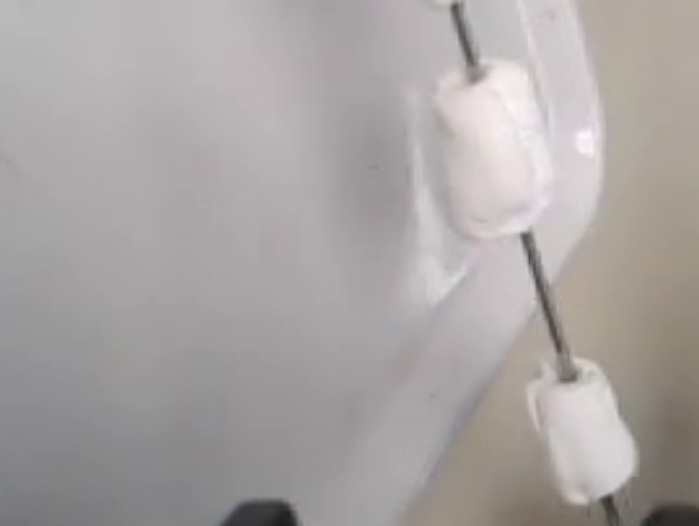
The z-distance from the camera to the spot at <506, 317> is 12.9 in.
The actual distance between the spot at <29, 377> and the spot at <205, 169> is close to 2.0 in.
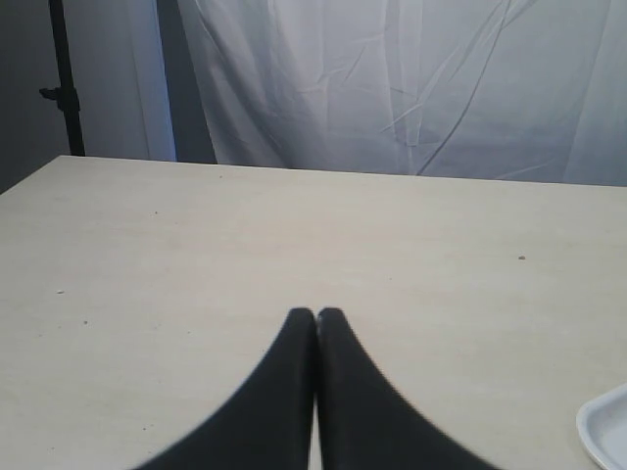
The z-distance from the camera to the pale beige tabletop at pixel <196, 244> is 19.8 in.
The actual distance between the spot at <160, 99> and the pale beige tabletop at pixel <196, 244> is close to 23.0 in.
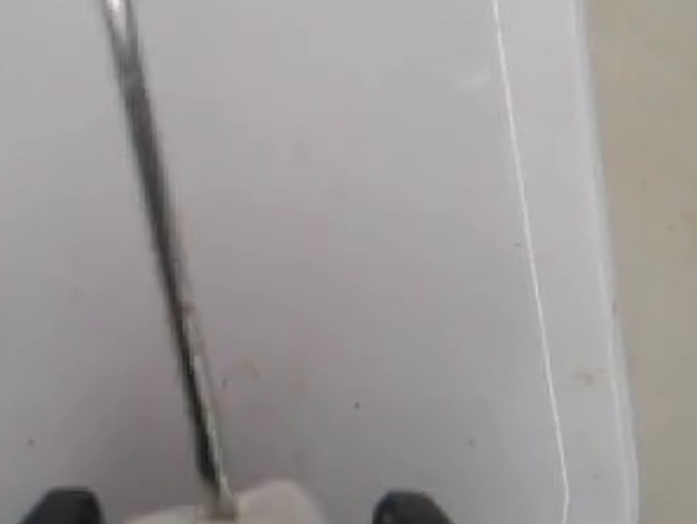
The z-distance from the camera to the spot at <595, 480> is 10.5 in.
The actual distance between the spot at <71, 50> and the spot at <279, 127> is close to 1.6 in.
